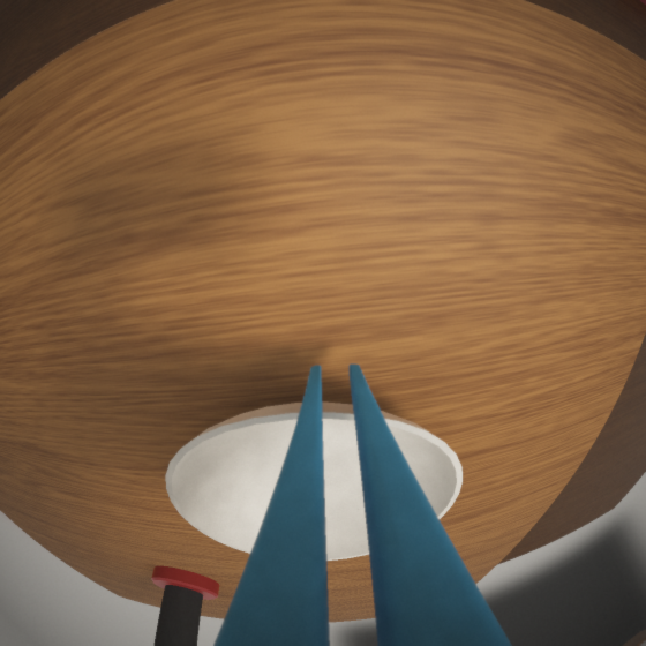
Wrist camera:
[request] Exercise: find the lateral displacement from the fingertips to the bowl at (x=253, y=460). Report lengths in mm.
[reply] Centering the tool tip on the bowl calls for a sideways translation of 41 mm left.
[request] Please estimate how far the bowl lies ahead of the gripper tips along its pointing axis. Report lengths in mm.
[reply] The approach depth from the fingertips to the bowl is about 12 mm.
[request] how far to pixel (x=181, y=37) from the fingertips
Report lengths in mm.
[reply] Distance from the fingertips to pixel (x=181, y=37): 131 mm.
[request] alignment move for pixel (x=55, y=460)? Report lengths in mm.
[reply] For a straight-on approach to pixel (x=55, y=460), shift the end effector 217 mm left and 112 mm down.
